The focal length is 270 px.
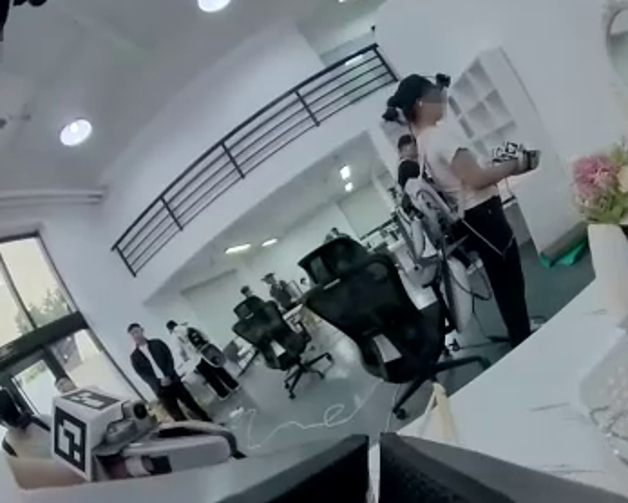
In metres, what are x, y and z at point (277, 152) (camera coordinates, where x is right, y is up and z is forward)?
(-0.613, 1.607, 4.537)

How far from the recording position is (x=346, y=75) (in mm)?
4318

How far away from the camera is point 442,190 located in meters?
1.15

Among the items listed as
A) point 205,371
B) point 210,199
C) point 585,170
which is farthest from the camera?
point 210,199

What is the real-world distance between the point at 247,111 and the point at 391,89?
237.7 cm

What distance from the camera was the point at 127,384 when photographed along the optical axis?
3.98 metres

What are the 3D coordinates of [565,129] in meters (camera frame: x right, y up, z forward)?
(1.920, 1.099, 1.589)

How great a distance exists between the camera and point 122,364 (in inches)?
158.93

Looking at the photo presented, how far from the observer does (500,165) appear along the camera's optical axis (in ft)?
3.30

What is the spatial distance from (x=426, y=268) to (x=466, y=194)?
45.7 cm

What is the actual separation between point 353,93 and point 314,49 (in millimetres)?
1079

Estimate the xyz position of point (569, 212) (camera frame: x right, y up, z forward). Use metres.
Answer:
(2.218, 0.456, 1.812)

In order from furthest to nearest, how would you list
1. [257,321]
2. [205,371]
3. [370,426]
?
1. [205,371]
2. [257,321]
3. [370,426]

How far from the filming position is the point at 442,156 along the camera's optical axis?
1.08 m

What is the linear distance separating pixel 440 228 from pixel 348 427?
1513 millimetres

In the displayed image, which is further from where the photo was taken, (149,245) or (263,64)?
(149,245)

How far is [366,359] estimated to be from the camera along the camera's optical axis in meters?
1.39

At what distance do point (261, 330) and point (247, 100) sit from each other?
12.665 feet

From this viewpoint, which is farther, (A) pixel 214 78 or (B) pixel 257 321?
(A) pixel 214 78

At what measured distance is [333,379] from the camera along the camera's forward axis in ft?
8.32

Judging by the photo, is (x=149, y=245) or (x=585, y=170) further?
(x=149, y=245)

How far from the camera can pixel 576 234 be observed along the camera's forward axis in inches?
67.71

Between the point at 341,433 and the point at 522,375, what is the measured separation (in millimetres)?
1694
